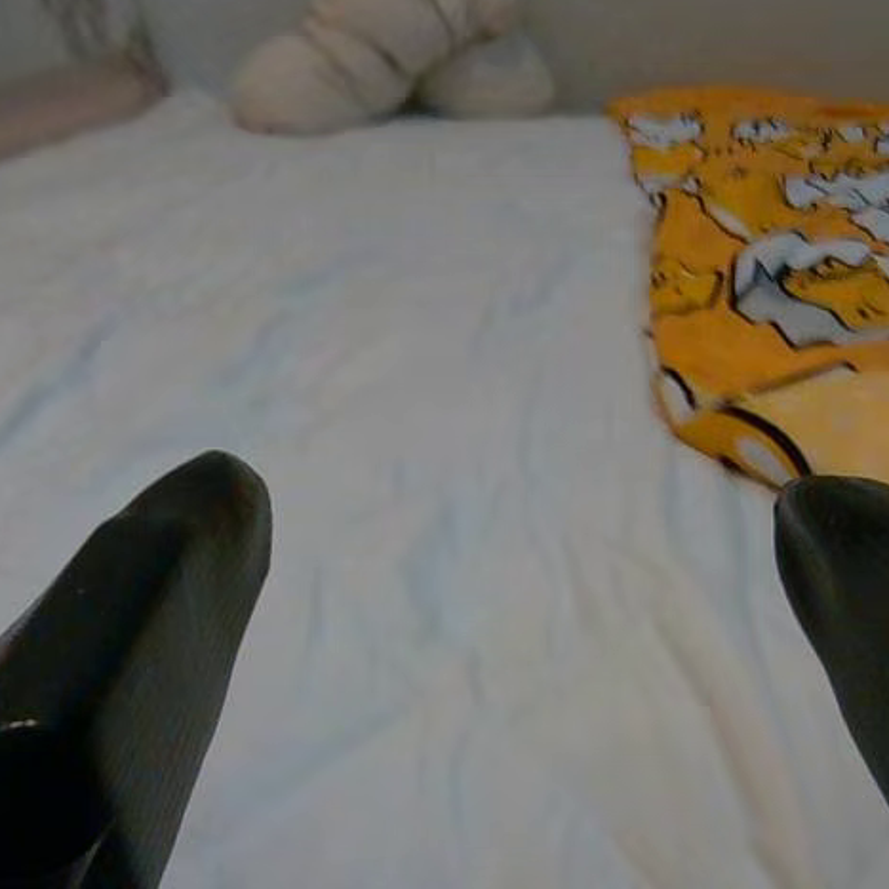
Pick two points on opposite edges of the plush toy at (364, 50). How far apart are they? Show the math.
Actual span ~ 39.4 cm
Opposite edges: (246, 61), (526, 36)
Span in the image = sqrt((526 - 246)**2 + (61 - 36)**2) = 281 px
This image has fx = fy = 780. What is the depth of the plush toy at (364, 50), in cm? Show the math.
Distance from the camera = focal length * actual span / span in the image = 780 * 39.4 / 281 = 109.4 cm
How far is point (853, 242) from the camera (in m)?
0.622
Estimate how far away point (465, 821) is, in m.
0.237
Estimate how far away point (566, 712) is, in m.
0.265
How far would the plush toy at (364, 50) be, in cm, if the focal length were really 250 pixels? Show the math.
Distance from the camera = focal length * actual span / span in the image = 250 * 39.4 / 281 = 35.1 cm
